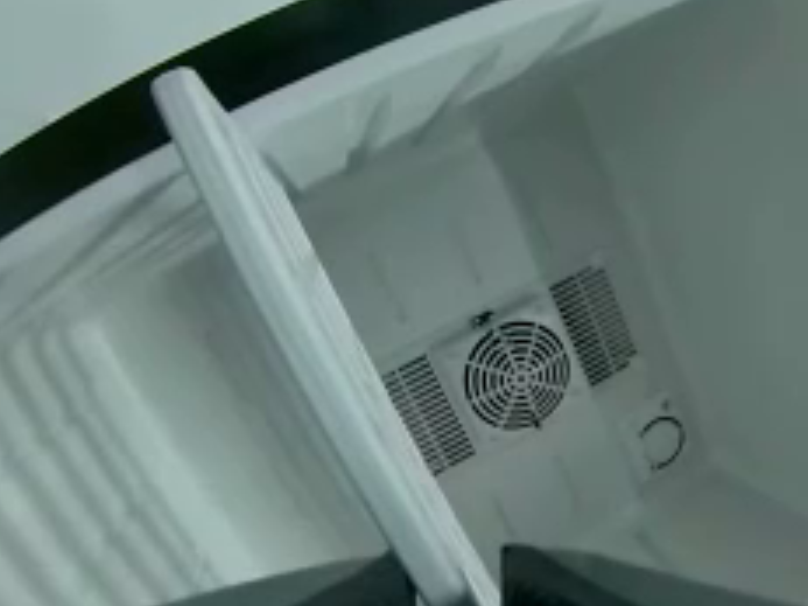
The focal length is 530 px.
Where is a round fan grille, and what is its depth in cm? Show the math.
Pixel: (522, 366)
Edges: (517, 320), (517, 429)
Apparent span = 429 - 320 = 109 px
Actual span: about 8.3 cm
Depth = focal length * actual span / apparent span = 530 * 8.3 / 109 = 40.4 cm
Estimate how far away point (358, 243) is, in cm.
35.2
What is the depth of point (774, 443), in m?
0.345
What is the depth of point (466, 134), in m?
0.354
